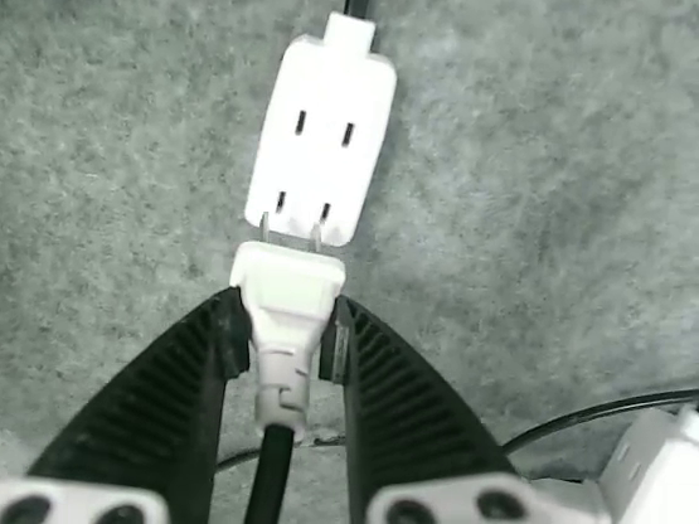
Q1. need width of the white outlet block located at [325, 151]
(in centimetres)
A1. roughly 2.9 cm

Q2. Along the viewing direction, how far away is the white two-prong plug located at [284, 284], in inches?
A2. roughly 5.0 in

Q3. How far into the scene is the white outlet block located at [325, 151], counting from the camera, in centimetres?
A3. roughly 13.8 cm

